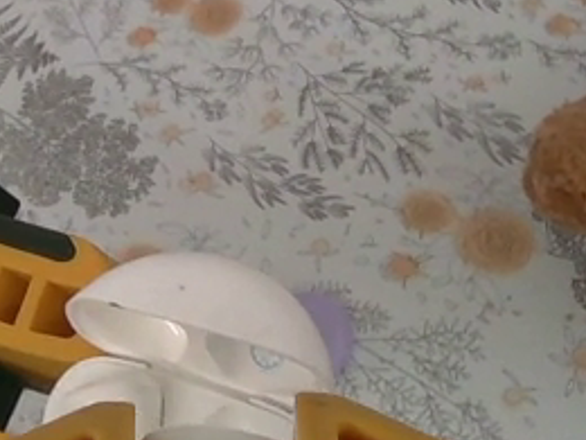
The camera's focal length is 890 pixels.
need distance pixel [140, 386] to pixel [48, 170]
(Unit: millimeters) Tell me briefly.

A string stretched from pixel [140, 386] to pixel [48, 170] would measure 471 millimeters.

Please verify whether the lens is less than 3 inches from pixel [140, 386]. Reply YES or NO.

NO

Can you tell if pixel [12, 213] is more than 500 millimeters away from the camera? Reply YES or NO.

NO

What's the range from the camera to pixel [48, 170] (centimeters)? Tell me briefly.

The range from the camera to pixel [48, 170] is 58.9 centimeters.

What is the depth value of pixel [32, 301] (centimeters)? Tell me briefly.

In camera coordinates, pixel [32, 301] has a depth of 17.4 centimeters.

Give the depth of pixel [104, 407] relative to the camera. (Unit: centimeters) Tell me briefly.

Pixel [104, 407] has a depth from the camera of 9.0 centimeters.

